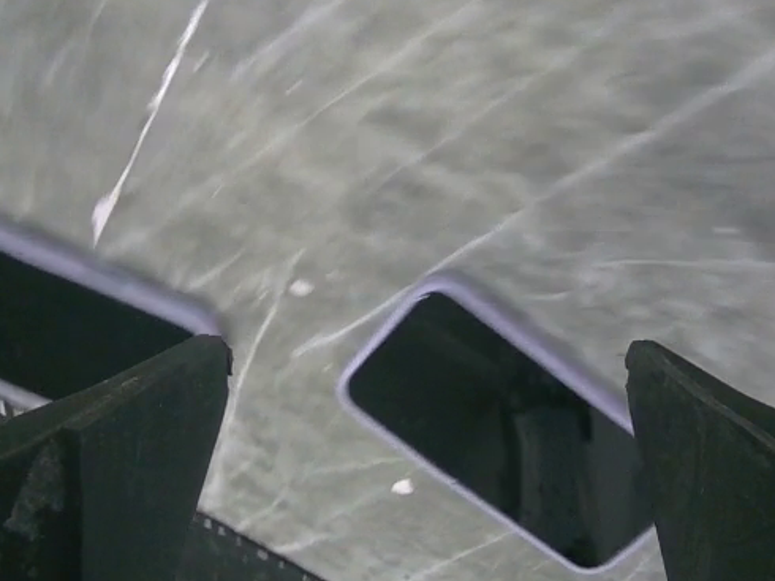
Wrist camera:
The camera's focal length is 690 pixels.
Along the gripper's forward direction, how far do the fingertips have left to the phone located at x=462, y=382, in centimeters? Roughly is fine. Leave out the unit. 6
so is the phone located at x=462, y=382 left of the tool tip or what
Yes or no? no
